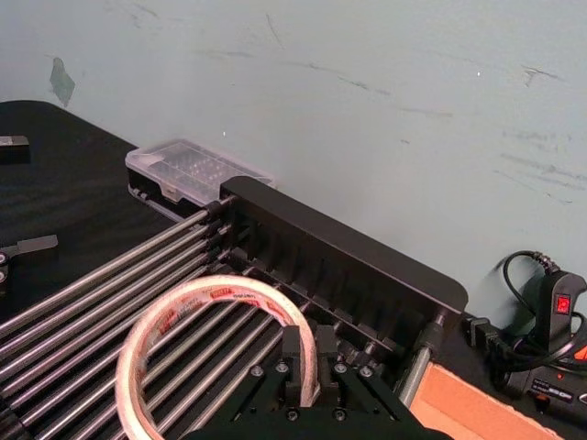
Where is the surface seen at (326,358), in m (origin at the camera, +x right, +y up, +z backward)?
(0.014, -0.059, -0.160)

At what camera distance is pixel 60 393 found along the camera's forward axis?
226 mm

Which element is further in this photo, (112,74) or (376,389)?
(112,74)

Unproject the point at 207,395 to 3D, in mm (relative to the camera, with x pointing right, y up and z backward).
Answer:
(-60, -117, -246)

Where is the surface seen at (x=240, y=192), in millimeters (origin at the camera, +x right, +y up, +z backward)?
(-48, 29, -316)

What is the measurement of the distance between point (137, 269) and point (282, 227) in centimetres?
11.4

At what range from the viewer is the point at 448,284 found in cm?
25.3

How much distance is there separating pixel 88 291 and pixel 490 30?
32.8 centimetres

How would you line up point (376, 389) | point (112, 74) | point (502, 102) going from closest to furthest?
point (376, 389) → point (502, 102) → point (112, 74)

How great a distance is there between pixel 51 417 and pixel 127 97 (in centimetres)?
42.8

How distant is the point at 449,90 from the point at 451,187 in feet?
0.265

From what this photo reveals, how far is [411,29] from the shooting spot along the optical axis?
27.7 cm

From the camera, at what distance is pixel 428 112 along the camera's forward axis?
0.972 feet

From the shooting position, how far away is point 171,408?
0.773 ft

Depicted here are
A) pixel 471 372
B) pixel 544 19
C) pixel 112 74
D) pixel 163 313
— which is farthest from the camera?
pixel 112 74

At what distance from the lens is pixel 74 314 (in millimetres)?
229

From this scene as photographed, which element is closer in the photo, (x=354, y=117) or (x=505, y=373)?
(x=505, y=373)

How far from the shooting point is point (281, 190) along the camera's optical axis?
1.398ft

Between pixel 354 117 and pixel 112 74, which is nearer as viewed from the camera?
pixel 354 117

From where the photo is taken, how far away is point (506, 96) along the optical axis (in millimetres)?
261

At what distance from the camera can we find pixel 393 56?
0.959 ft

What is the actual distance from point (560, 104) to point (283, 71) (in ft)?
0.765

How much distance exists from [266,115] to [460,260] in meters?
0.247
